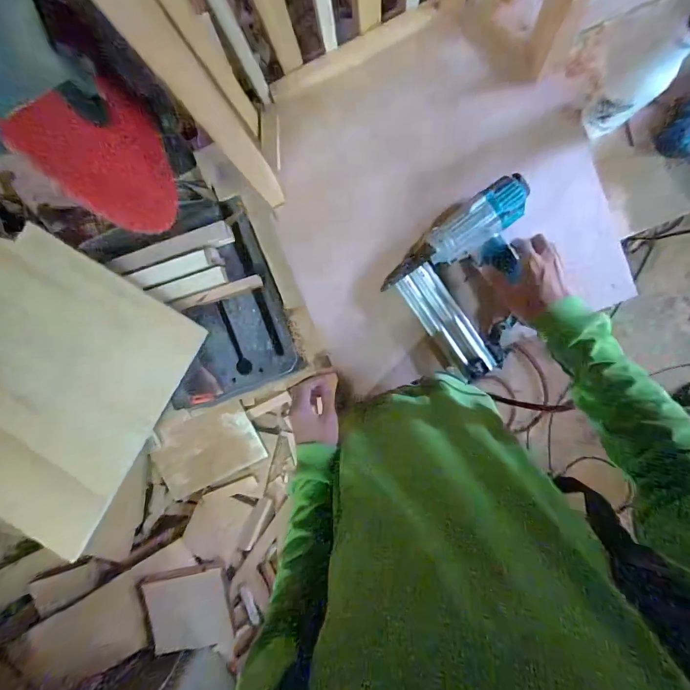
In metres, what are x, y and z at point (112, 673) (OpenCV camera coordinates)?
(-0.792, 1.117, 1.229)

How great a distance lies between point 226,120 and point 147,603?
4.986 ft

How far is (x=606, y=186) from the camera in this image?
55.3 centimetres

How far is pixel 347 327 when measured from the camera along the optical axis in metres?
0.619

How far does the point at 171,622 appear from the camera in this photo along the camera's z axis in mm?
1254

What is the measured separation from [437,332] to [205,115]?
41.6 centimetres

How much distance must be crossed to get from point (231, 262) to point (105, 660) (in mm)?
1519

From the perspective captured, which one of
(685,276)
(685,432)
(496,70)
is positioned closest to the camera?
(685,432)

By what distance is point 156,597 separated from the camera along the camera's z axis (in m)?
1.261

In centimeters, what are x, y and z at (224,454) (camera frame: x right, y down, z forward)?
(-44.2, 39.9, 132.0)

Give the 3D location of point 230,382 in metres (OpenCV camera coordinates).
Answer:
(-0.205, 0.067, 0.649)

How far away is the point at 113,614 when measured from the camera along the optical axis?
1.293 meters

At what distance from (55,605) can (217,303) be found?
4.826 feet

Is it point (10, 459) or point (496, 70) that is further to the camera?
point (10, 459)

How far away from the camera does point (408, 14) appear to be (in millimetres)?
512

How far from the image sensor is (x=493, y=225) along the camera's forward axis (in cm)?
51.3

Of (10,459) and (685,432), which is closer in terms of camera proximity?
(685,432)

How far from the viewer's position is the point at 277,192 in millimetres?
577

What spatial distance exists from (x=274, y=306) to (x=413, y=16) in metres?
0.470

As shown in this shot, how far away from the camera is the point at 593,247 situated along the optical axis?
1.813 ft

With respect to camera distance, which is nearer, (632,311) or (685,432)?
(685,432)

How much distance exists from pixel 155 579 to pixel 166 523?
178 mm

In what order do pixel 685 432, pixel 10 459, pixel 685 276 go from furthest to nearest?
pixel 685 276, pixel 10 459, pixel 685 432
